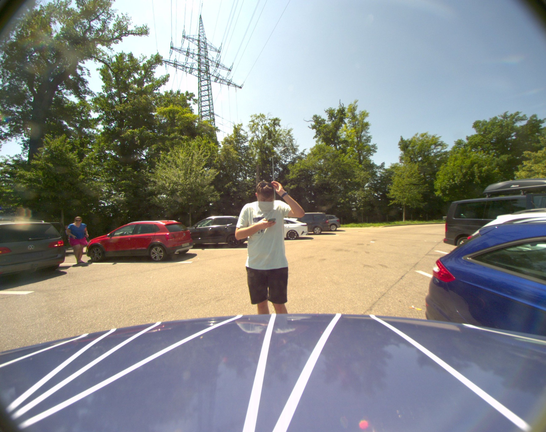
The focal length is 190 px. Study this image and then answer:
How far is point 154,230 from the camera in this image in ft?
22.8

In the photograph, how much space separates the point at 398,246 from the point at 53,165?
2053 centimetres

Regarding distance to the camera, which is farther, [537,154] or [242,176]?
[242,176]

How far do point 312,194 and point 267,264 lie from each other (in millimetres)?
28740

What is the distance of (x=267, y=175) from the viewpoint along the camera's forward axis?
30820mm

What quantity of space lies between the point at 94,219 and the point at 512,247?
1038 inches

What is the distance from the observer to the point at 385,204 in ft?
111

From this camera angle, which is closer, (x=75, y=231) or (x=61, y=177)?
(x=75, y=231)

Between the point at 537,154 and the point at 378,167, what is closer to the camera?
the point at 537,154

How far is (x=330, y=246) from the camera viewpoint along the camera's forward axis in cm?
965

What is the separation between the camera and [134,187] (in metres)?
19.8

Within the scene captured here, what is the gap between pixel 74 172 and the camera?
1245cm

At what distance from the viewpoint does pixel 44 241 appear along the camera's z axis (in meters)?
5.53

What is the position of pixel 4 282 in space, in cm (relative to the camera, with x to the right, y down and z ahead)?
(-768, 183, 547)

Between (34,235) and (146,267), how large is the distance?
305cm

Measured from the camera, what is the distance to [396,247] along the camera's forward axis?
8963 mm

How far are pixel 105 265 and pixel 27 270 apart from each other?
7.38 feet

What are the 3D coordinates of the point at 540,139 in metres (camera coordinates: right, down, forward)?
(19.35, -5.69, 13.94)

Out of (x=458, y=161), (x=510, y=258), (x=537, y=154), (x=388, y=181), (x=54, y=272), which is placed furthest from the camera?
(x=388, y=181)

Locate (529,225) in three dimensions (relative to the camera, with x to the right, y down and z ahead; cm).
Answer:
(416, 12, 312)

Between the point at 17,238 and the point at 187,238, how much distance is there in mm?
4356

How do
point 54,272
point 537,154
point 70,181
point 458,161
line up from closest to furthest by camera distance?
point 54,272 < point 70,181 < point 537,154 < point 458,161

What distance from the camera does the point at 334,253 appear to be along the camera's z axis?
26.6ft
